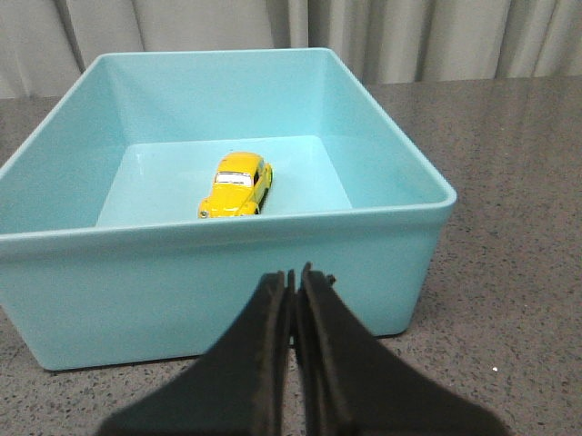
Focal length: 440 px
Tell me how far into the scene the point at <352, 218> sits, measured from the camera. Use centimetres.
roughly 21.4 cm
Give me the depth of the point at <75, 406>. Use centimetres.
roughly 23.8 cm
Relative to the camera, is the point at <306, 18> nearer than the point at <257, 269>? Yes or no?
no
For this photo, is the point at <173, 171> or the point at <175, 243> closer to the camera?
the point at <175, 243>
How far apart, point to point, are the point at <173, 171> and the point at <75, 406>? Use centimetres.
roughly 25.3 cm
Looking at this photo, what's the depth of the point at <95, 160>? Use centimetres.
roughly 38.8 cm
